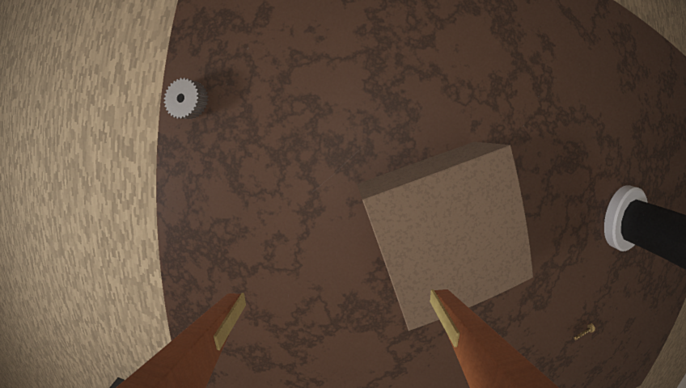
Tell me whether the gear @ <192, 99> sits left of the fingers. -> Yes
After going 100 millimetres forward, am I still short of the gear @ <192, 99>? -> Yes
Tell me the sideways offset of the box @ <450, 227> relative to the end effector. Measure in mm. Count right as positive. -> 85
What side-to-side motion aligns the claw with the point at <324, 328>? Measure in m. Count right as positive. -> -0.018
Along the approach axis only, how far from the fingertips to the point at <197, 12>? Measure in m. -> 0.176
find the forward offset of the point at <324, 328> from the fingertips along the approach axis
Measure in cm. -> 19.1
